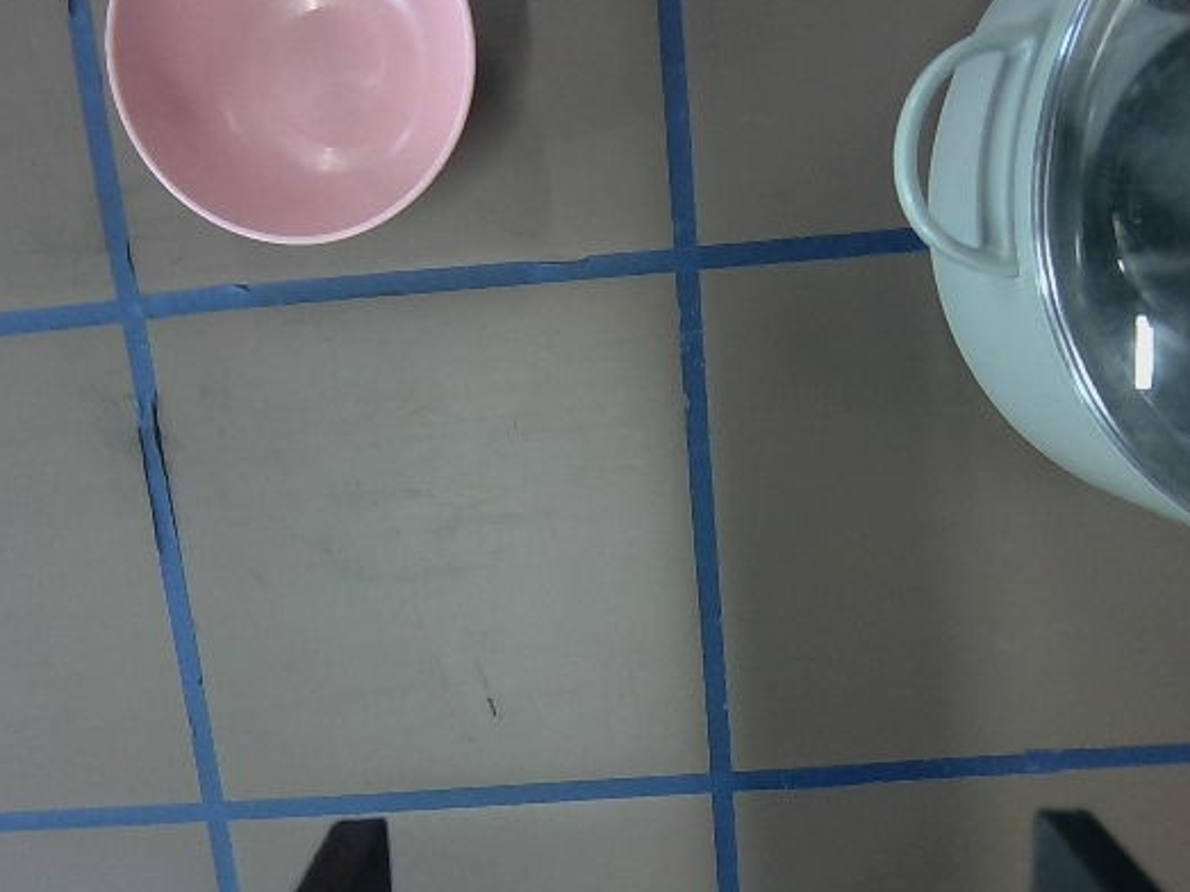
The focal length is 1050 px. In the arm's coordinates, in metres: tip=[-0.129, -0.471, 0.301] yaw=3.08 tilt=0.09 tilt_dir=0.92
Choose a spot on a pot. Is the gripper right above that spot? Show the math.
Pot: pixel (1127, 217)
Spot straight below the gripper: (684, 467)
Offset right in the image ≈ 0.165 m
Offset up in the image ≈ 0.101 m
Image right, in the arm's axes = (cos(yaw), sin(yaw)) = (cos(3.08), sin(3.08)) = (-0.998, 0.062)
Image up, in the arm's axes = (-sin(yaw), cos(yaw)) = (-0.062, -0.998)
Move = offset right × image right + offset up × image up = 0.165 × (-0.998, 0.062) + 0.101 × (-0.062, -0.998) = (-0.171, -0.091) m
Goal = tip + move = (-0.129, -0.471) + (-0.171, -0.091) = (-0.300, -0.562) m
Length of the move = √((-0.171)² + (-0.091)²) = 0.194 m
Lined up (within 0.02 m)? 0.194 ≥ 0.02, so no
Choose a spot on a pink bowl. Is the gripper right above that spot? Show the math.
Pink bowl: pixel (292, 46)
Spot straight below the gripper: (684, 467)
Offset right in the image ≈ -0.156 m
Offset up in the image ≈ 0.174 m
Image right, in the arm's axes = (cos(yaw), sin(yaw)) = (cos(3.08), sin(3.08)) = (-0.998, 0.062)
Image up, in the arm's axes = (-sin(yaw), cos(yaw)) = (-0.062, -0.998)
Move = offset right × image right + offset up × image up = -0.156 × (-0.998, 0.062) + 0.174 × (-0.062, -0.998) = (0.145, -0.183) m
Goal = tip + move = (-0.129, -0.471) + (0.145, -0.183) = (0.016, -0.654) m
Length of the move = √(0.145² + (-0.183)²) = 0.233 m
Lined up (within 0.02 m)? 0.233 ≥ 0.02, so no
